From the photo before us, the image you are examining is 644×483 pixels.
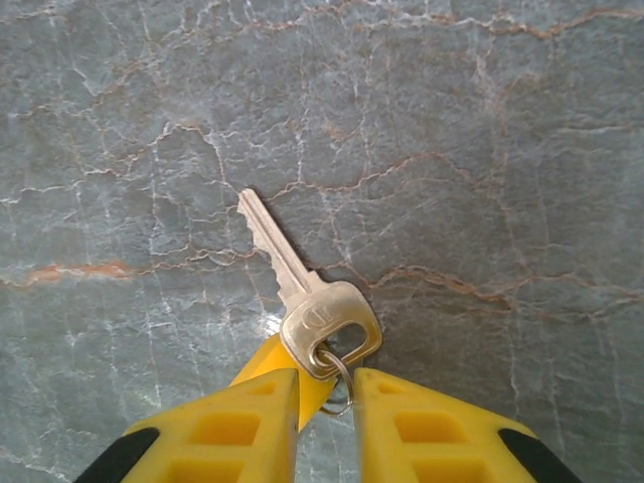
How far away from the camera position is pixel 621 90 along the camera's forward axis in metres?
0.072

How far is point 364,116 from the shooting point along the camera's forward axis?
91 mm

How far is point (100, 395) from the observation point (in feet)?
0.462

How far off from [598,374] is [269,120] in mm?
93

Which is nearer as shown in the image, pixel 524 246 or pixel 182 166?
pixel 524 246

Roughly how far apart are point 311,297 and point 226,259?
0.093 feet

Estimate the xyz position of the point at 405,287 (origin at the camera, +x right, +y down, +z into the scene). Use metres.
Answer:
(0.019, 0.012, 0.093)

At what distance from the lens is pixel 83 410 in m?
0.146

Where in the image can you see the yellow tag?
(264,364)

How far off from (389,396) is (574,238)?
1.90 inches

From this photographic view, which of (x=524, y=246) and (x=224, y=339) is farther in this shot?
(x=224, y=339)

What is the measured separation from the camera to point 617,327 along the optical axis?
0.254ft

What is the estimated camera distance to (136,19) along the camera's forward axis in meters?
0.112

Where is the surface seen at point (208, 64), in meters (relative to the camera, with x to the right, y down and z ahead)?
(-0.031, -0.046, 0.105)

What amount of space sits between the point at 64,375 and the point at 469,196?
15.6cm

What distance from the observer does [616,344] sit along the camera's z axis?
78mm

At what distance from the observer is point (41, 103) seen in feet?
0.430
